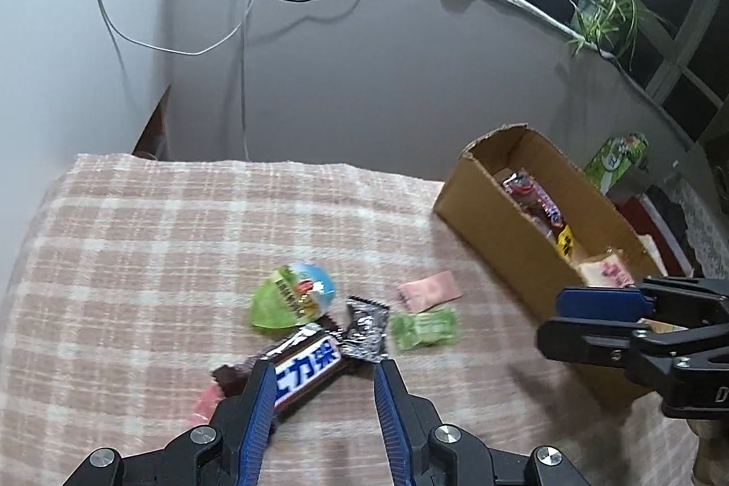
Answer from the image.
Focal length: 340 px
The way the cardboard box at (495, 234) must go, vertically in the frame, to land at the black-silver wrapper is down.
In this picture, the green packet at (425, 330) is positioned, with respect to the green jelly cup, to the right.
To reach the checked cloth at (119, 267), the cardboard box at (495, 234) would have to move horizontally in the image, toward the left.
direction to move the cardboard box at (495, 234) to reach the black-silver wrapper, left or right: left
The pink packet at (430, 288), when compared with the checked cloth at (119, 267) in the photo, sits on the right.
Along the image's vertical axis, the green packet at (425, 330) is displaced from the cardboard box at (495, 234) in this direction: down.
